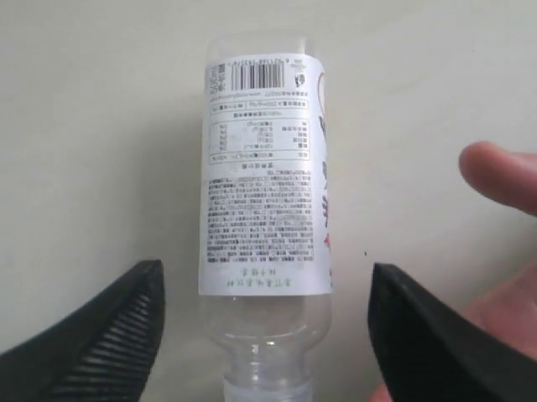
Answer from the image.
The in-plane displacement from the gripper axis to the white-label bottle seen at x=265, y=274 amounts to 2 millimeters left and 27 millimeters down.
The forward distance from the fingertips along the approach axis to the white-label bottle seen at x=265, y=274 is 50 millimeters.
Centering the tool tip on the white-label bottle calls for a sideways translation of 2 millimeters left.
